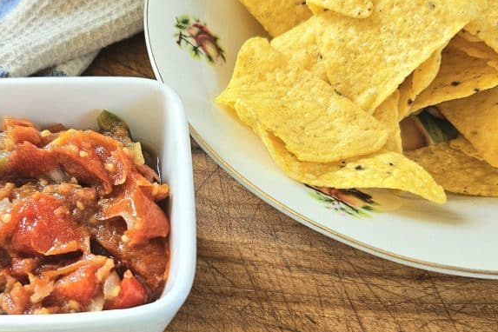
Operator: What's the distance between the tortilla chip at column 352, row 169 and point column 176, row 293? Round it.
Robot: Roughly 8 cm in a straight line.
Operator: Report the depth value at the tortilla chip at column 352, row 169. Round it.
Robot: Maybe 27 cm.
Operator: How far from the camera would you say the salsa in bowl at column 44, row 189 is? Round it.
Robot: Approximately 23 cm.
Operator: Between point column 185, row 256 and point column 401, row 62, which is further from where the shot was taken?
Robot: It's point column 401, row 62.
